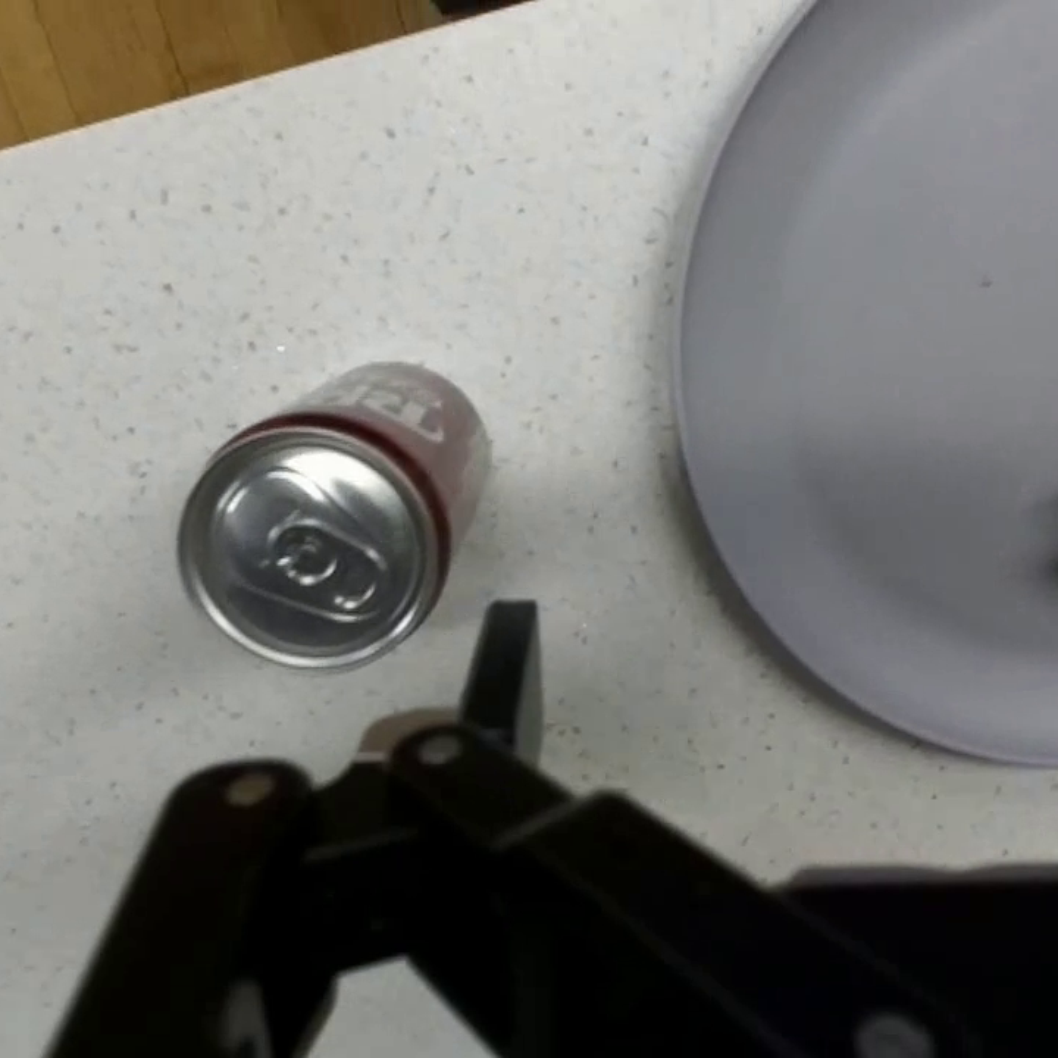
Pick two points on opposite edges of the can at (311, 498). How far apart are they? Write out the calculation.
Actual span ≈ 5.2 cm
Edges: (213, 456), (451, 558)
Span in pixels = √((451 − 213)² + (558 − 456)²) = 259 px
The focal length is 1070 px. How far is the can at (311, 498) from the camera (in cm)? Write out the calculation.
Depth = focal length × actual span / span in pixels = 1070 × 5.2 / 259 = 21.5 cm
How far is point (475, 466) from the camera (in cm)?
28.6
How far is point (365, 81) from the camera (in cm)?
29.8
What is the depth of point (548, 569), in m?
0.335
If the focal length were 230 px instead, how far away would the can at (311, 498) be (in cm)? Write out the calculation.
Depth = focal length × actual span / span in pixels = 230 × 5.2 / 259 = 4.6 cm
